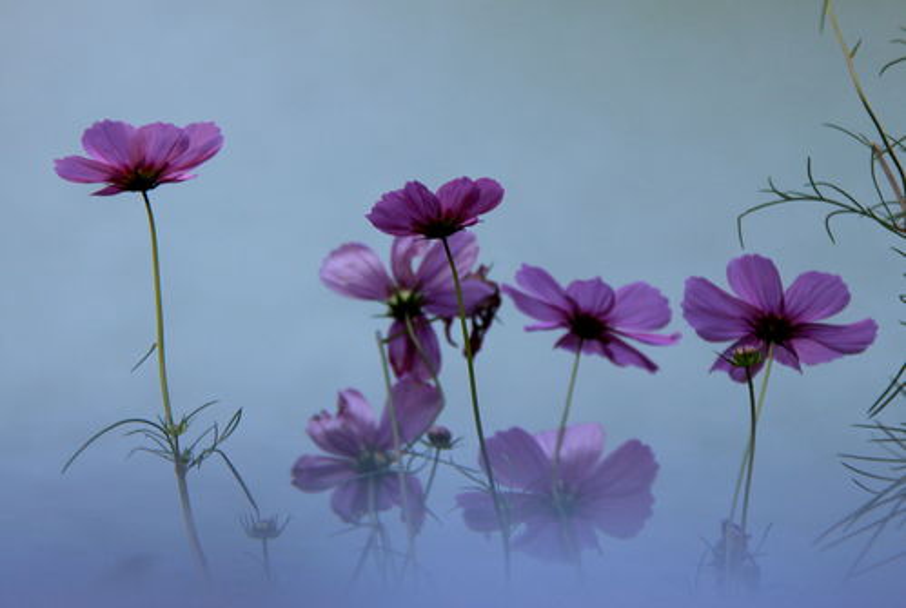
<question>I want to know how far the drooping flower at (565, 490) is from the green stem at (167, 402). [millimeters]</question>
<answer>~154 mm</answer>
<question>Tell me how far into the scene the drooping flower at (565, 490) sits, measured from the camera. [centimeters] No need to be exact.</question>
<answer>The camera is 59 cm from the drooping flower at (565, 490).</answer>
